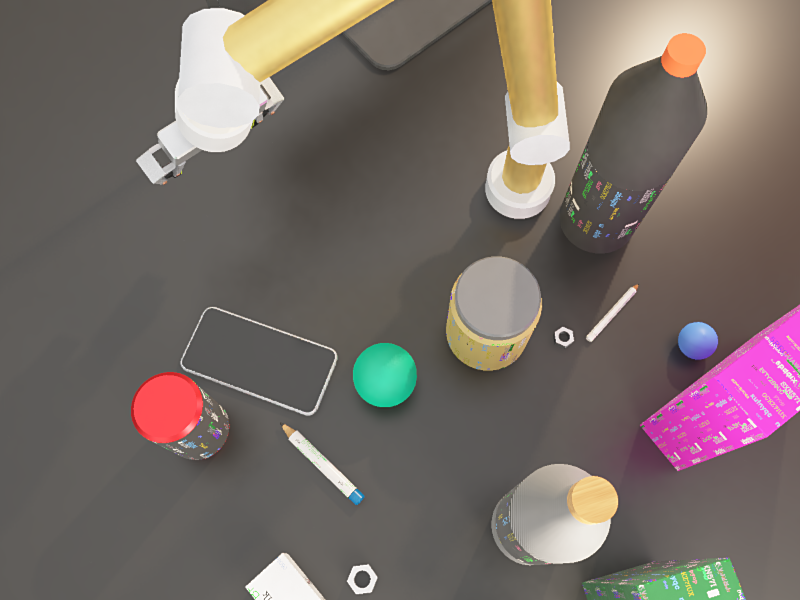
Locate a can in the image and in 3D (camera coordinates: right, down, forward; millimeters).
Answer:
(179, 416), at (-201, 106, 714)

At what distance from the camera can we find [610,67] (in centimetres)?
97.6

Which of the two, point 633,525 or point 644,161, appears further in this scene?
point 633,525

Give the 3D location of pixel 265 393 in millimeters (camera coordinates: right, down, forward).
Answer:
(-144, 100, 836)

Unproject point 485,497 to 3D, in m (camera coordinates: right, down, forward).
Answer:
(0.088, 0.203, 0.806)

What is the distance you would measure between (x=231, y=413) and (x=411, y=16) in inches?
21.31

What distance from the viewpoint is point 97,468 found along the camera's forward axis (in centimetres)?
82.0

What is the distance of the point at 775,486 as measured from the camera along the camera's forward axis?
80.6cm

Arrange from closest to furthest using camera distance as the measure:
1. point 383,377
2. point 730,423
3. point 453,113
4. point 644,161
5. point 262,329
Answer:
1. point 730,423
2. point 644,161
3. point 383,377
4. point 262,329
5. point 453,113

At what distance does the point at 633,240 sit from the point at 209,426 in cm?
51.0

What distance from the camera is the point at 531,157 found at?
0.785 m

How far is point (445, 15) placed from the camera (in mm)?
993

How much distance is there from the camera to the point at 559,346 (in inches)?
33.72

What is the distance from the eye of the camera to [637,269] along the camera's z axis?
2.909ft

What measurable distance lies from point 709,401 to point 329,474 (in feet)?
1.230

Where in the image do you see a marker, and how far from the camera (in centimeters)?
(323,465), 80.6 centimeters

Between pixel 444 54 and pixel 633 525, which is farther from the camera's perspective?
pixel 444 54

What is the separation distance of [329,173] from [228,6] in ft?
0.710

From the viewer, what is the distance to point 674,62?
61.3cm
